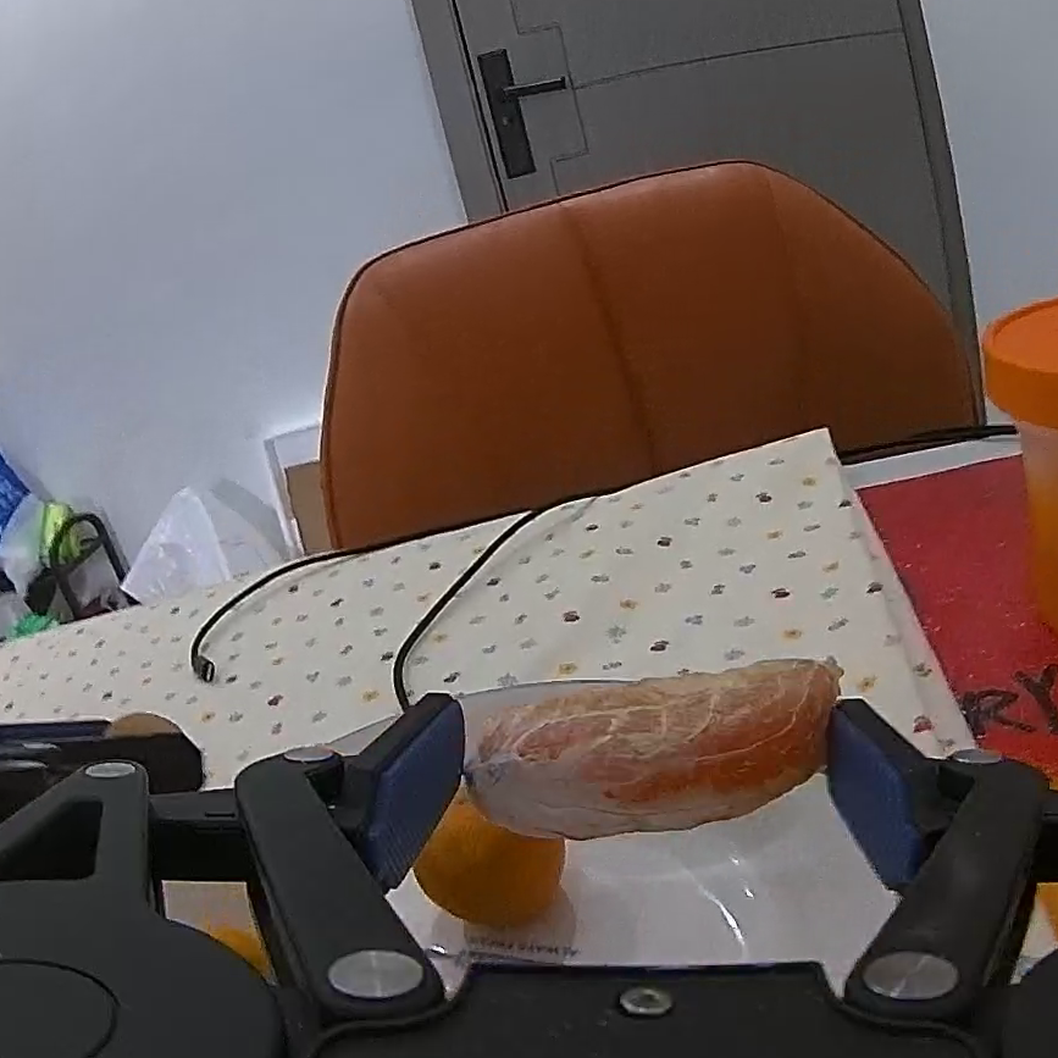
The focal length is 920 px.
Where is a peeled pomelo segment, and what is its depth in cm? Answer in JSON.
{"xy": [691, 748], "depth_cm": 12.2}
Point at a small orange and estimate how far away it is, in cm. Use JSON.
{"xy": [487, 875], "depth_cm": 21.8}
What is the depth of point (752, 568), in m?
0.399
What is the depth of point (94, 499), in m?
1.769
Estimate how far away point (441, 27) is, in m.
1.452
